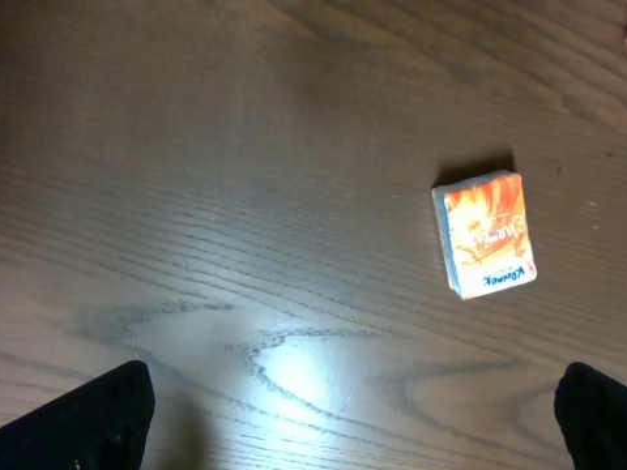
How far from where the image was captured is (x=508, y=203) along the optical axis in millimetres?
249

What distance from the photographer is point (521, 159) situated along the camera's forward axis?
274 millimetres

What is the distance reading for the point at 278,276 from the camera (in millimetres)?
289

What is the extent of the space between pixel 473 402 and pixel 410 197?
0.167 m

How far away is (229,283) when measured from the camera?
0.289 meters

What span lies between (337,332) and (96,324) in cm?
16.1

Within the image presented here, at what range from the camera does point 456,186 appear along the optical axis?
0.265m

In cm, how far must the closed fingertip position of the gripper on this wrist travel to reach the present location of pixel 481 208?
18.9

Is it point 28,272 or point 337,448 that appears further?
point 337,448

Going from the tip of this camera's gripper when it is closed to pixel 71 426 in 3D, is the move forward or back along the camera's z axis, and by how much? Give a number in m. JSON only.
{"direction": "back", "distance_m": 0.020}

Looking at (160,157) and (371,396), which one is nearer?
(160,157)

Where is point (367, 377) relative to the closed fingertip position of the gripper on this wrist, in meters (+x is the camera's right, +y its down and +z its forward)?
(0.032, 0.070, 0.212)

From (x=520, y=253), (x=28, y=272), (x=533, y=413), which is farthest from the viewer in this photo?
(x=533, y=413)

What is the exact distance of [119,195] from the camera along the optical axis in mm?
275

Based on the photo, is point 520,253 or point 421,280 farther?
point 421,280

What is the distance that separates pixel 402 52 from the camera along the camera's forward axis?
259 mm

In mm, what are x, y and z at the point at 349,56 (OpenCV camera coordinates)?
(22, -110, 259)

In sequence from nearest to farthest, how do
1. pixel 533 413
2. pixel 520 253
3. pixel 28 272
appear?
1. pixel 520 253
2. pixel 28 272
3. pixel 533 413

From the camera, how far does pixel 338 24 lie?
0.255 m

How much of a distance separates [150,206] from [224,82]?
0.090 m

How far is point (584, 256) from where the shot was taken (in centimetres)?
28.9

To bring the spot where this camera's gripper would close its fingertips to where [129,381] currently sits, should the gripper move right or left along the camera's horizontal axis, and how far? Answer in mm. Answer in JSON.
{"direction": "left", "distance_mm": 46}

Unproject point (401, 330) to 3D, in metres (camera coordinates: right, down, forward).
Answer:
(0.063, 0.069, 0.299)

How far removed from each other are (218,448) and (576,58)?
36.7cm

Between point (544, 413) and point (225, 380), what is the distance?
24.6 cm

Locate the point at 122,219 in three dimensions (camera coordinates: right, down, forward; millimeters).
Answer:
(-120, -10, 278)
